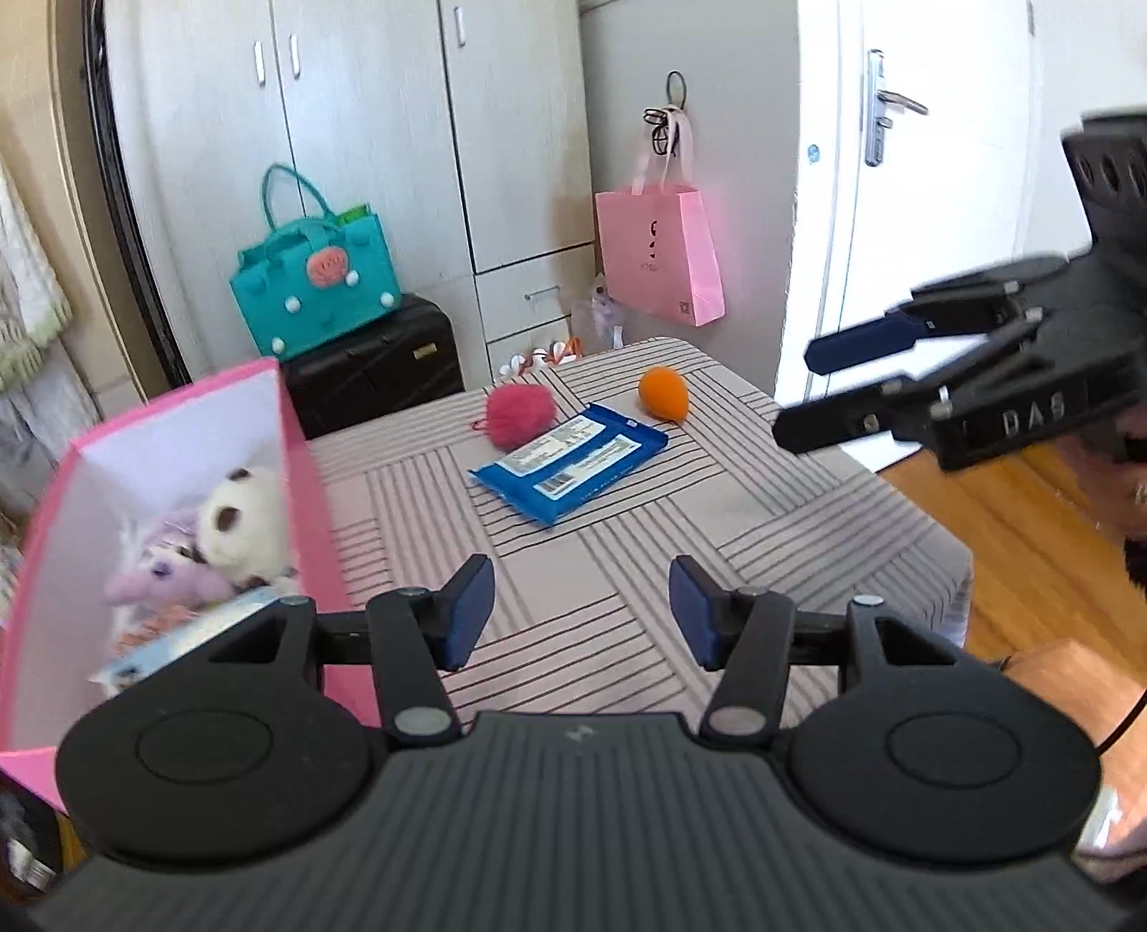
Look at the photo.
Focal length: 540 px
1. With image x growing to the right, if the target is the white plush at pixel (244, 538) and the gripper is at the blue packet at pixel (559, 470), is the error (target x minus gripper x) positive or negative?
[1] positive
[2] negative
2
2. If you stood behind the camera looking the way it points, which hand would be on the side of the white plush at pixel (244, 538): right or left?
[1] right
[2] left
2
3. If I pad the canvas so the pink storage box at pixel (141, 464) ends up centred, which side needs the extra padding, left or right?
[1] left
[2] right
1
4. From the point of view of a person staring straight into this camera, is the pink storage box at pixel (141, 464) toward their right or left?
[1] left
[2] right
2
